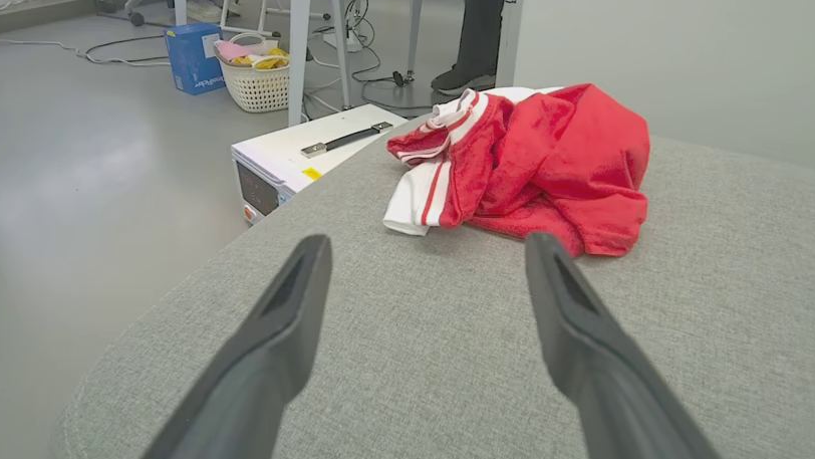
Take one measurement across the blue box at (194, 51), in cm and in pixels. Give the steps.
True span ≈ 19.3 cm
Edge pixels: (190, 24), (202, 92)
Span in the image = √((202 - 190)² + (92 - 24)²) = 69 px
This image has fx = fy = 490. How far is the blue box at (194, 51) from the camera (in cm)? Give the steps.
Distance from the camera = focal length × true span / span in the image = 490 × 19.3 / 69 = 137.1 cm
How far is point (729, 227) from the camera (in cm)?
32.2
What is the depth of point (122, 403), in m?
0.239
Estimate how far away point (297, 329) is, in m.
0.084
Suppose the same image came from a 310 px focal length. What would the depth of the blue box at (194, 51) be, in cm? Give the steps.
Distance from the camera = focal length × true span / span in the image = 310 × 19.3 / 69 = 86.7 cm
